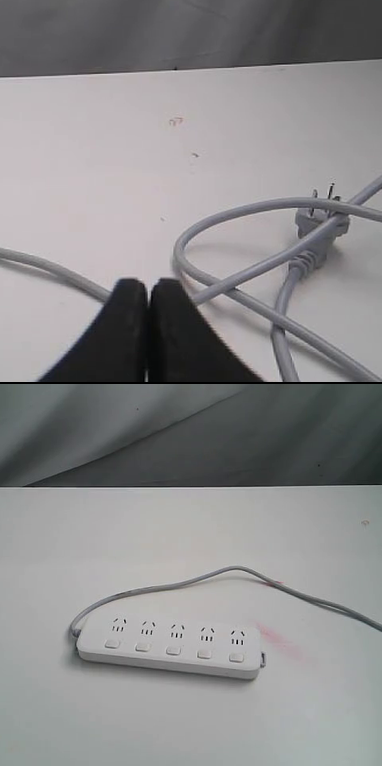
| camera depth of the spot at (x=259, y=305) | 0.344 meters |
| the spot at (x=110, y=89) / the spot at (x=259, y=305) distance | 0.361 meters |
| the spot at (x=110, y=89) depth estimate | 0.627 meters |
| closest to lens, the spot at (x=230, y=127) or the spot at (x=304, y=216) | the spot at (x=304, y=216) |
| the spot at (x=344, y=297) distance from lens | 0.369 meters |
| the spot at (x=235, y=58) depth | 0.920 meters |
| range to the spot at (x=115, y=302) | 0.103 meters |
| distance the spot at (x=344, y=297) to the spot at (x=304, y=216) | 0.056 meters |
